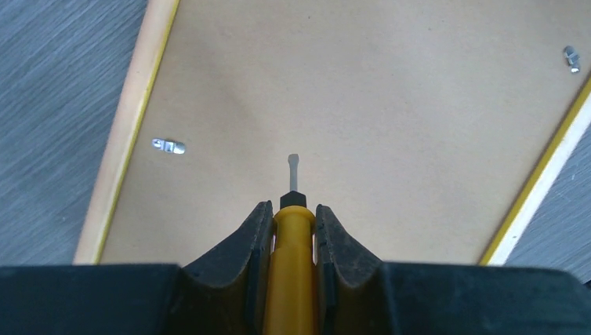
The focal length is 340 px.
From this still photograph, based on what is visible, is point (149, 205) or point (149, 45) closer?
point (149, 45)

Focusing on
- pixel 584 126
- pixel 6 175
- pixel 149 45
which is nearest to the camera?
pixel 149 45

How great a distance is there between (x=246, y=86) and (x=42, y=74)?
0.141m

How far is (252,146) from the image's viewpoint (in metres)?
0.255

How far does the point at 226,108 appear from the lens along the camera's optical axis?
0.246 metres

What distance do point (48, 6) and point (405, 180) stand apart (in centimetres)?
28.3

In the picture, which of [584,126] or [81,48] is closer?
[81,48]

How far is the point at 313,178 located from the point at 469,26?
0.527ft

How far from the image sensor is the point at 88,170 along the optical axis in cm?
25.5

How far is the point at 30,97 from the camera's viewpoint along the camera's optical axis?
0.237m

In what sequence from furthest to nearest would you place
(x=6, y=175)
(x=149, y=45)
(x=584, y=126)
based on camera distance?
(x=584, y=126) > (x=6, y=175) > (x=149, y=45)

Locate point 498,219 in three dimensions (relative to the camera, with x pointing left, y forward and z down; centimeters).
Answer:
(-17.8, 29.3, 4.5)

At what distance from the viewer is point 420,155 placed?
270 millimetres

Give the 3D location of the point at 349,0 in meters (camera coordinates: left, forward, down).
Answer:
(-0.037, 0.234, -0.115)

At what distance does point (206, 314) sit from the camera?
0.036m

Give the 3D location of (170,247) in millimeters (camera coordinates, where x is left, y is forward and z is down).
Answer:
(102, 276, 65)

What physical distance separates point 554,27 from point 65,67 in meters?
0.359

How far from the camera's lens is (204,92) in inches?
9.49

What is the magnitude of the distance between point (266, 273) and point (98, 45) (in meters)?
0.232

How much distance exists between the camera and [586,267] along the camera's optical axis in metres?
0.328

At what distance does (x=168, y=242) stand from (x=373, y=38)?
8.79 inches

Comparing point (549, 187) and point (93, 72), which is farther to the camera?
point (549, 187)

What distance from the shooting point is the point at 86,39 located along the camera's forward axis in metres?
0.231
